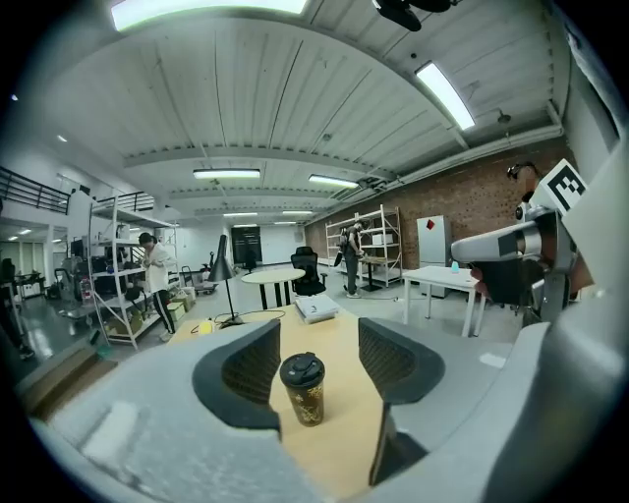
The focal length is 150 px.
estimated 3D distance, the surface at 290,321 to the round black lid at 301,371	58 cm.
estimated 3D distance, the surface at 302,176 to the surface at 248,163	133 cm.
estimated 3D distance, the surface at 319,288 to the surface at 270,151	242 cm.
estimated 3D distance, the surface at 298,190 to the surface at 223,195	209 cm.
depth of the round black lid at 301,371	22 cm.
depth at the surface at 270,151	214 cm.
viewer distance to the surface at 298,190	424 cm.
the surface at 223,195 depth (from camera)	337 cm.
